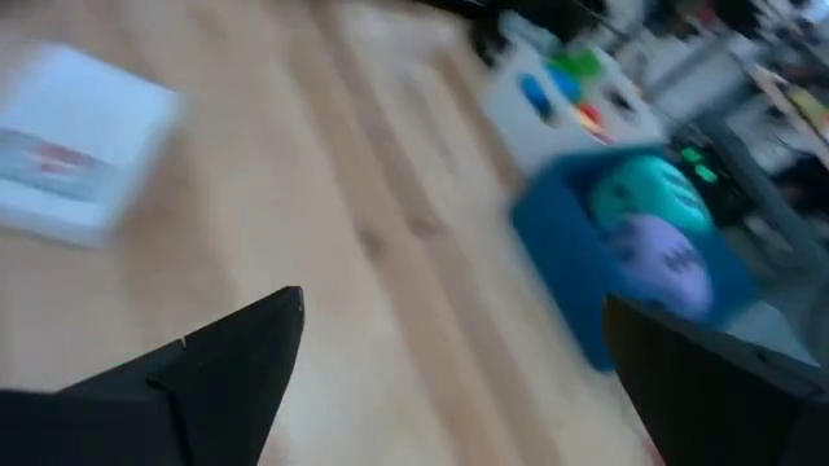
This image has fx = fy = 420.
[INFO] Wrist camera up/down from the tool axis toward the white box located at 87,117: up
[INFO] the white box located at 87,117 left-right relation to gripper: left
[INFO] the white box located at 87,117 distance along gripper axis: 116 mm
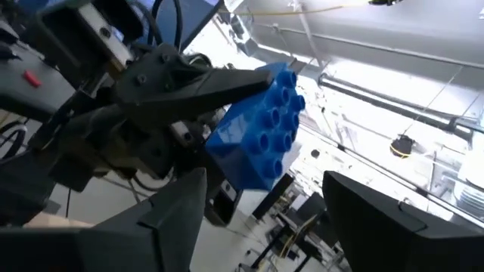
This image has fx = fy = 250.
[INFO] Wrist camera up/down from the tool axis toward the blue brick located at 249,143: up
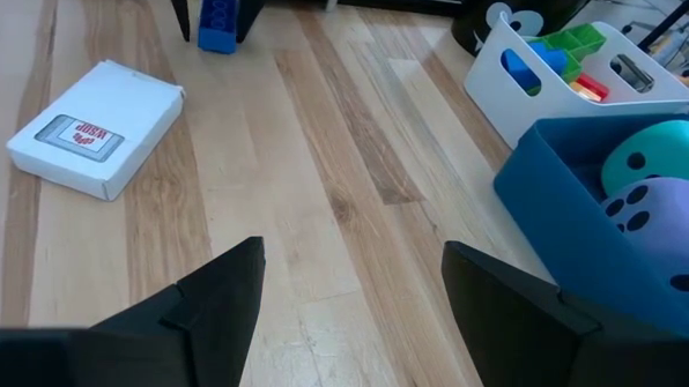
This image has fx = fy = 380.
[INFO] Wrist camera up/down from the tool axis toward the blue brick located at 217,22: up
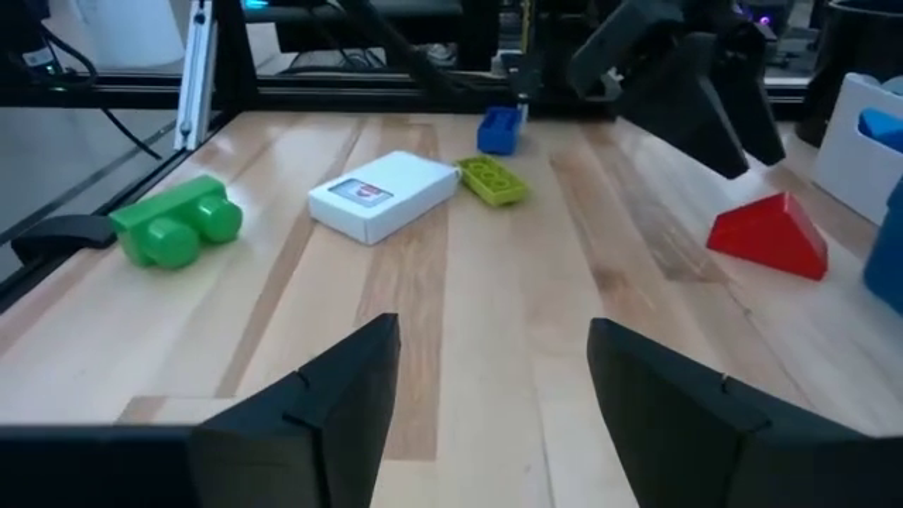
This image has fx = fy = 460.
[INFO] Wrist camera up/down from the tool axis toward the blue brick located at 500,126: up
